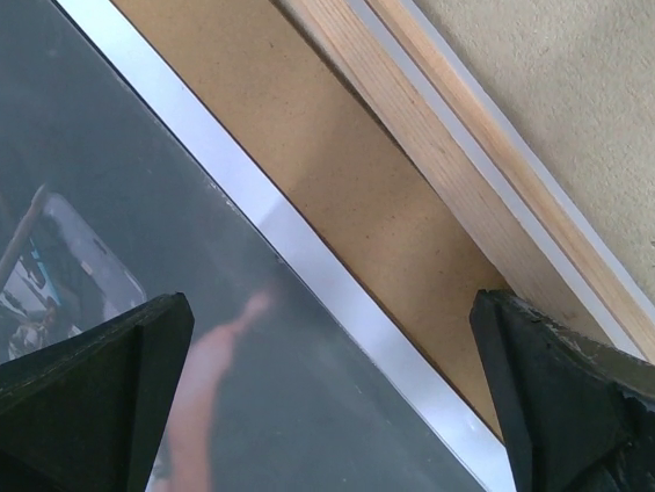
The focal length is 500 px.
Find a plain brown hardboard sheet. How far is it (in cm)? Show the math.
Pixel: (326, 156)
Endpoints: (279, 186), (366, 109)
Apparent span = sqrt((366 - 279)^2 + (186 - 109)^2) = 116 px
Physical span ≈ 3.8 cm
Distance = focal length * physical span / apparent span = 500 * 3.8 / 116 = 16.4 cm
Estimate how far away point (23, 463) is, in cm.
7.6
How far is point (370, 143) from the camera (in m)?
0.153
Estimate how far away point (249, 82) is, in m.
0.160
